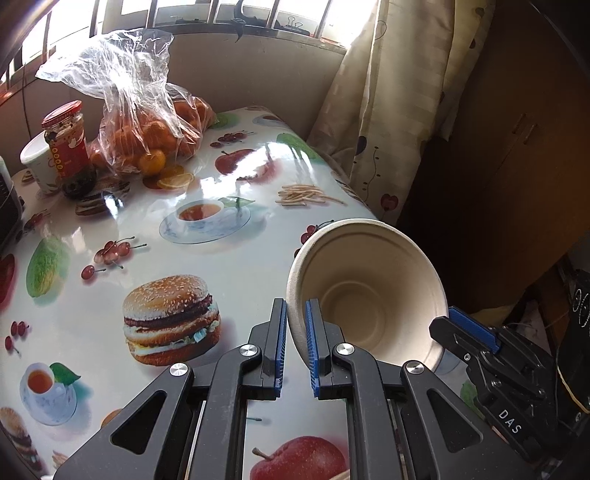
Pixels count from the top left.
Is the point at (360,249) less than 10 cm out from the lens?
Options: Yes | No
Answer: No
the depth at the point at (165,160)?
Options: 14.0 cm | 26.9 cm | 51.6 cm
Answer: 26.9 cm
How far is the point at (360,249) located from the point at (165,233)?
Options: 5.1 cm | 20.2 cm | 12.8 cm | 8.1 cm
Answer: 20.2 cm
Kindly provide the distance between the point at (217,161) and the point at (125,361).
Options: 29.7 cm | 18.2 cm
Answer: 29.7 cm
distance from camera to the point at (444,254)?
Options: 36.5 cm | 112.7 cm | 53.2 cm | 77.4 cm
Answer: 77.4 cm
